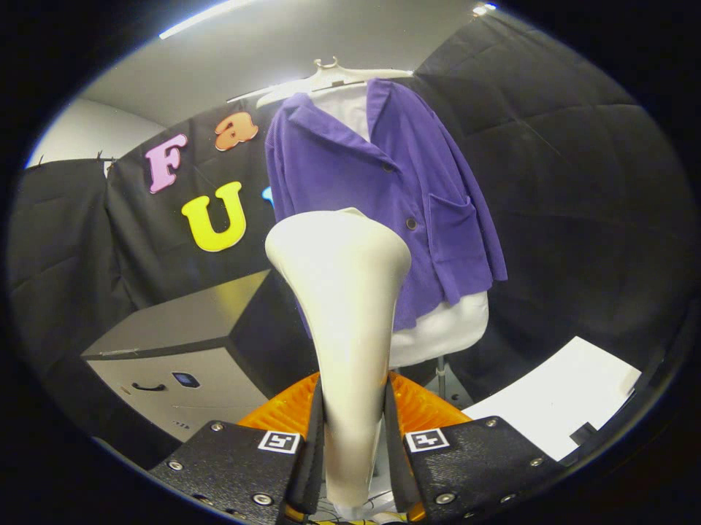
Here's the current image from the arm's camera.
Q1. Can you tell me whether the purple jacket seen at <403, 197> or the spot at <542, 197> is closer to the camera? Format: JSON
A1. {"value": "purple jacket seen at <403, 197>"}

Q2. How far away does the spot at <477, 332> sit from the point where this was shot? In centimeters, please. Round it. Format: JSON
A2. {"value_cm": 46}

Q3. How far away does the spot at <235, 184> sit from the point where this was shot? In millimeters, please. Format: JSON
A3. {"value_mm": 952}

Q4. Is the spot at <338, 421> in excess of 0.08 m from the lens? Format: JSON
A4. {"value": true}

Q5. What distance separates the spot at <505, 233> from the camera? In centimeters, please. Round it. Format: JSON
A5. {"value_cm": 80}

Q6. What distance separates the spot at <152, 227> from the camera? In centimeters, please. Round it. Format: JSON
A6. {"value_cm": 86}

